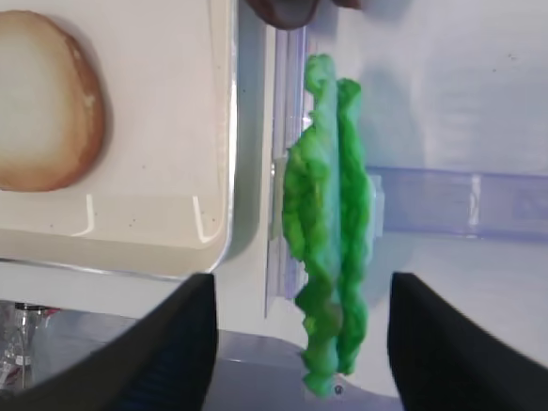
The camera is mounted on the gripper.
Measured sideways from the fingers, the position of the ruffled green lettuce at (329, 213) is 0.7 centimeters to the right.
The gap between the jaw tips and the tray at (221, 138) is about 14.8 centimeters.
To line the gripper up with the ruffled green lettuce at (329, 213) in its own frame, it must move 2.4 centimeters up.
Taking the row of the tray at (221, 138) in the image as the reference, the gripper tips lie below it.
